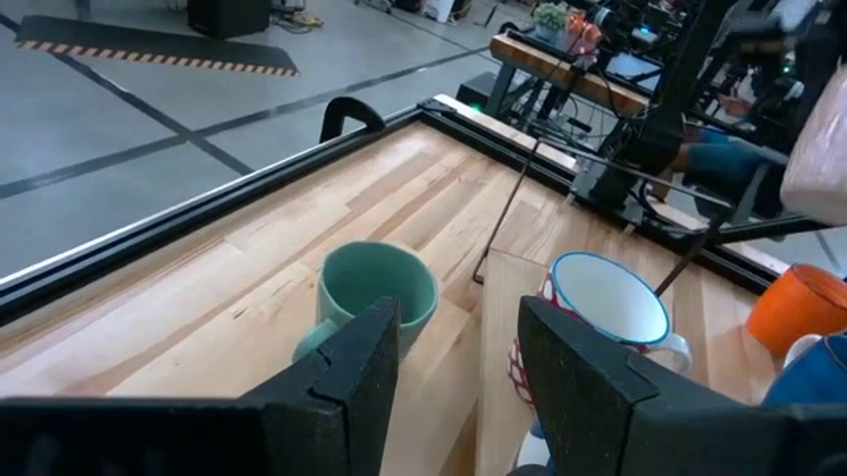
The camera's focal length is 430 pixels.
The arm nudges the teal-green mug at x=368, y=271 directly toward the red-patterned mug at x=592, y=288. In which image direction does the teal-green mug at x=368, y=271 move, left or right? right
The arm nudges the red-patterned mug at x=592, y=288 directly toward the teal-green mug at x=368, y=271. In which image direction does the red-patterned mug at x=592, y=288 move, left or right? left
